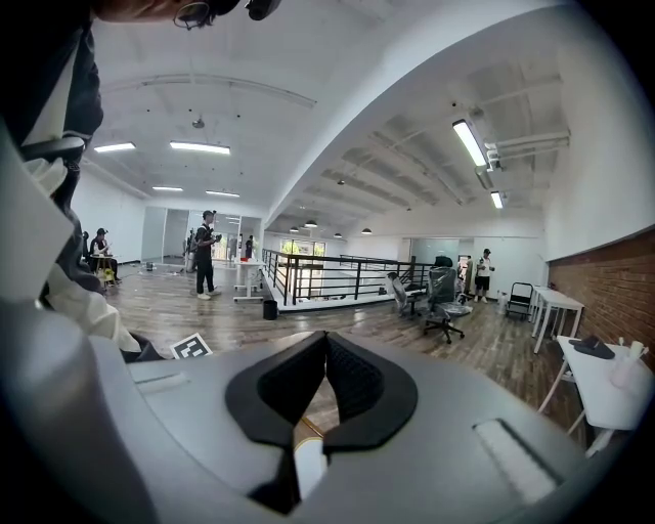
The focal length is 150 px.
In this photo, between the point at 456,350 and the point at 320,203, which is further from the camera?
the point at 320,203

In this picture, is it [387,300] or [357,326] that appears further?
[387,300]

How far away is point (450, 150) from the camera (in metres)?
2.27

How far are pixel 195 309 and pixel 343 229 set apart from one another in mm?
4840

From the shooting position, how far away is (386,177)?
3853mm

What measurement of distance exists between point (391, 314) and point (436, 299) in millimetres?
983

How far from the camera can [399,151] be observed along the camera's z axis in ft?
8.69

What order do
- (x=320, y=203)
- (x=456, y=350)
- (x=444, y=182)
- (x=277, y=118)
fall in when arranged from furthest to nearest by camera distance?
1. (x=320, y=203)
2. (x=444, y=182)
3. (x=277, y=118)
4. (x=456, y=350)

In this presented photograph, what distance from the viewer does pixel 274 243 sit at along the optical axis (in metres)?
5.12

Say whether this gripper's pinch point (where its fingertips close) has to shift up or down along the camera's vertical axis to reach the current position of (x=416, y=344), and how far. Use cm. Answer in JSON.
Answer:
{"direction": "down", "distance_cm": 111.3}

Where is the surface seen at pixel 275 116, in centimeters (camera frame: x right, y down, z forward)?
(-95.2, -259.3, 219.8)

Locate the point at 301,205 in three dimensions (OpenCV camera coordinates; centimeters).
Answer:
(-86.9, -171.2, 501.5)

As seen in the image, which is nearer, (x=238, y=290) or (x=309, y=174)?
(x=309, y=174)

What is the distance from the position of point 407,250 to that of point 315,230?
3.21m

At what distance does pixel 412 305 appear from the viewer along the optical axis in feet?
7.94

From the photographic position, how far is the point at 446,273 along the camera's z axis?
2.12 meters

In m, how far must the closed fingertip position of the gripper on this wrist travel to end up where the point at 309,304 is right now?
2.86

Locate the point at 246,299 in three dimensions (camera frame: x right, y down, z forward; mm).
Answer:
(-1609, 862, 2801)

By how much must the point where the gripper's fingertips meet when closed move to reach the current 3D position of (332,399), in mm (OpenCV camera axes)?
(44, 1037, 813)

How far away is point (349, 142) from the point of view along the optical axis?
1.22 metres

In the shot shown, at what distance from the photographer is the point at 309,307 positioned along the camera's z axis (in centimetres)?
269.3

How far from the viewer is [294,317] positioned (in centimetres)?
234.6

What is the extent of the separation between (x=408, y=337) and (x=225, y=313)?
2.76 metres

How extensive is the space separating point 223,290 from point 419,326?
403.9 cm

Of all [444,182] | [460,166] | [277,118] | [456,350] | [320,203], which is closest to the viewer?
[456,350]

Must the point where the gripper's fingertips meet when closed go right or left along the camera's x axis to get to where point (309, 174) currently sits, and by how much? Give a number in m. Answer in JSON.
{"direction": "left", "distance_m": 0.229}

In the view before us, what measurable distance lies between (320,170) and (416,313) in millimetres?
2998
